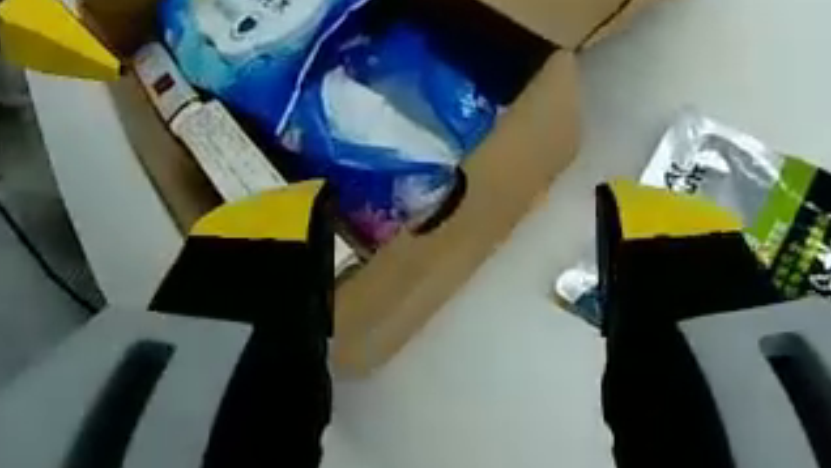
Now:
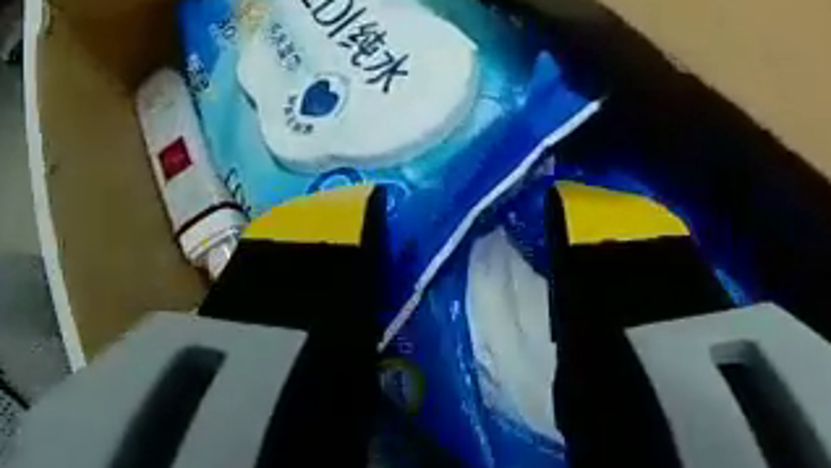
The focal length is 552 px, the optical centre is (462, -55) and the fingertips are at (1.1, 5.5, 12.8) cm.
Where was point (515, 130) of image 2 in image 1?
[338, 10]
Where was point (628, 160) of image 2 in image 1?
[397, 24]
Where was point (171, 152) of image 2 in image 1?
[161, 81]
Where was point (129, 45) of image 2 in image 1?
[128, 30]
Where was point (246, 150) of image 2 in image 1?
[207, 64]
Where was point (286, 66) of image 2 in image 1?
[227, 16]
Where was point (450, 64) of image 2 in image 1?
out of view
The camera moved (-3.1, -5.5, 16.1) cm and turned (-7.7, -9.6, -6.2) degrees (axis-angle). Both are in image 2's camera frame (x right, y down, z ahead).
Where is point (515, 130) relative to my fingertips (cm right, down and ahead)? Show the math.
Match in image 1: (338, 10)
Lens distortion: small
With the camera's turn undone = (338, 10) rotated by (7.7, 9.6, 6.2) degrees = (431, -74)
Shift in y = -74 - 130 = -204 px
Pixels from centre = -74 - (-55) = -19 px
Depth = (focal length × move down - pixels from centre × move ahead) / shift = (552 × (-5.5) - (-19) × 16.1) / (-204) = (-3036 - (-305.9)) / (-204) = -2730.1 / (-204) = 13.4 cm
Right of the camera ≈ 1.3 cm
Down from the camera ≈ 4.7 cm
From the fingertips = (right, down, depth) - fingertips = (1.3, 4.7, 13.4) - (1.1, 5.5, 12.8) = (0.2, -0.8, 0.6) cm
Between the fingers? maybe
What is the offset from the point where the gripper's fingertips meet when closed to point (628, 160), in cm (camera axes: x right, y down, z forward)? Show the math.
Match in image 1: (397, 24)
Lens distortion: too large to triangulate
Depth ≈ 13.3 cm
Right of the camera ≈ 4.4 cm
Down from the camera ≈ 5.7 cm
From the fingertips = (right, down, depth) - fingertips = (4.4, 5.7, 13.3) - (1.1, 5.5, 12.8) = (3.3, 0.2, 0.5) cm
Between the fingers? maybe
